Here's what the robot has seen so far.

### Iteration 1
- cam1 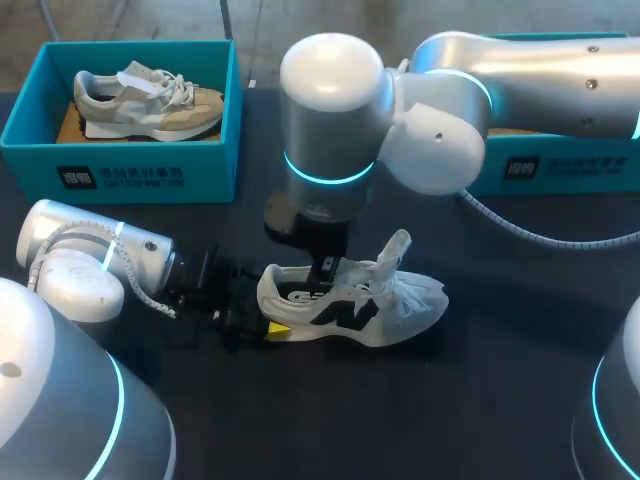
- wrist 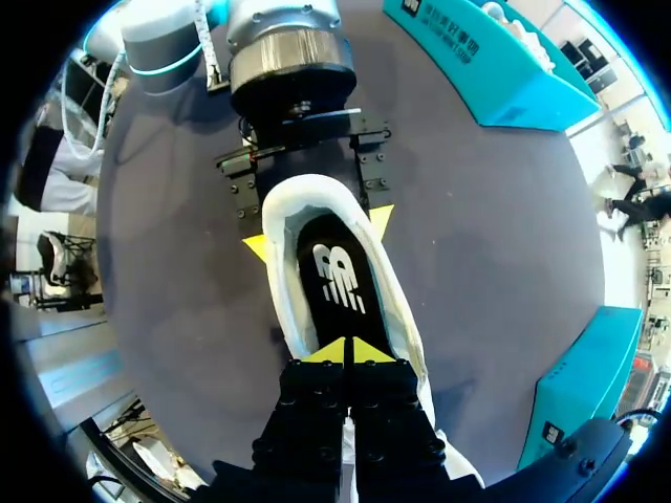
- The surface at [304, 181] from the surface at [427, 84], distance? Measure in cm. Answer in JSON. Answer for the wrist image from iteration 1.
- {"estimate_cm": 28.0}

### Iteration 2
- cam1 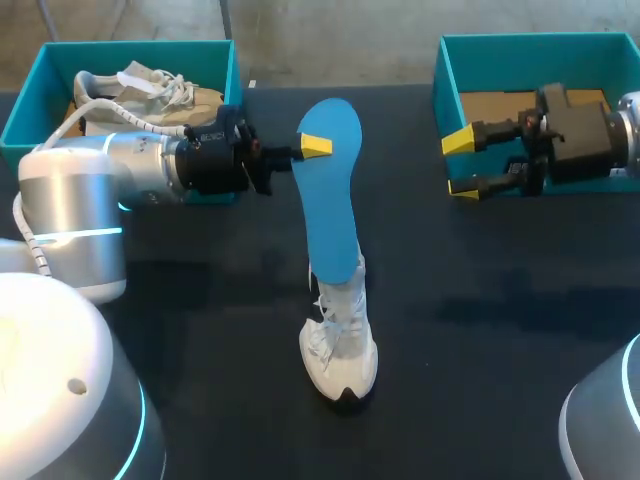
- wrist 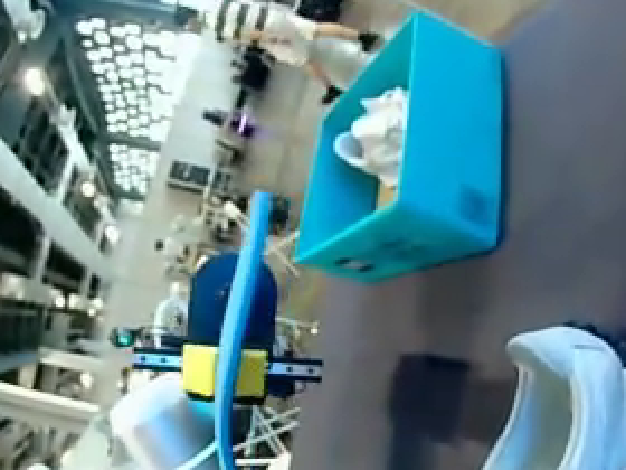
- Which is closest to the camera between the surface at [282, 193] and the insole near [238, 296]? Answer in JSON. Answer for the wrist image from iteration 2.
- {"estimate": "insole near [238, 296]"}
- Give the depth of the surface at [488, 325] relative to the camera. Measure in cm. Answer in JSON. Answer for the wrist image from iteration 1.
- {"estimate_cm": 21.7}
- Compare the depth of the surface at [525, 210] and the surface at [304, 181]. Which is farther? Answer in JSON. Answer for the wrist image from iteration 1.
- {"estimate": "surface at [525, 210]"}
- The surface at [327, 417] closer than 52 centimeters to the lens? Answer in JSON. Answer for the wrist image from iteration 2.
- {"estimate": false}
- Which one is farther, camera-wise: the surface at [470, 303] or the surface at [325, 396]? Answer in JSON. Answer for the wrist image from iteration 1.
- {"estimate": "surface at [470, 303]"}
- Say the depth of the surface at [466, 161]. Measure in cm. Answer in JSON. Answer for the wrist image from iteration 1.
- {"estimate_cm": 22.2}
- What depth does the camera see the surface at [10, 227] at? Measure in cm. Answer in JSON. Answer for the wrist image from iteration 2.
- {"estimate_cm": 669.2}
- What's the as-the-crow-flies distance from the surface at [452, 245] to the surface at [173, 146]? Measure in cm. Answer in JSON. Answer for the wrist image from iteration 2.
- {"estimate_cm": 708.4}
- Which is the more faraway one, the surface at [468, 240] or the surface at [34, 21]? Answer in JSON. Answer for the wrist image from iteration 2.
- {"estimate": "surface at [34, 21]"}
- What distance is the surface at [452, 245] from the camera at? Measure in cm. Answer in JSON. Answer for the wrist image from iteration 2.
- {"estimate_cm": 55.3}
